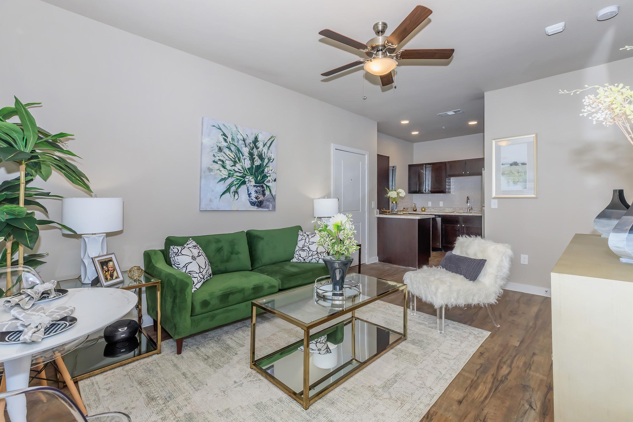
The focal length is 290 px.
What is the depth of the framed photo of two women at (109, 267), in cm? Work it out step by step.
Edges: (103, 254), (113, 285)
Physical span ~ 24.7 cm
Span in the image = sqrt((113 - 103)**2 + (285 - 254)**2) = 33 px
Depth = focal length * physical span / span in the image = 290 * 24.7 / 33 = 217.1 cm
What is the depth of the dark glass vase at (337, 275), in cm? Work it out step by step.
Edges: (333, 256), (333, 290)
Physical span ~ 26.8 cm
Span in the image = 290 - 256 = 34 px
Depth = focal length * physical span / span in the image = 290 * 26.8 / 34 = 228.6 cm
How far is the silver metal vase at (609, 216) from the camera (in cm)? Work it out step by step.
Edges: (623, 189), (597, 230)
Physical span ~ 31.8 cm
Span in the image = sqrt((623 - 597)**2 + (230 - 189)**2) = 49 px
Depth = focal length * physical span / span in the image = 290 * 31.8 / 49 = 188.2 cm
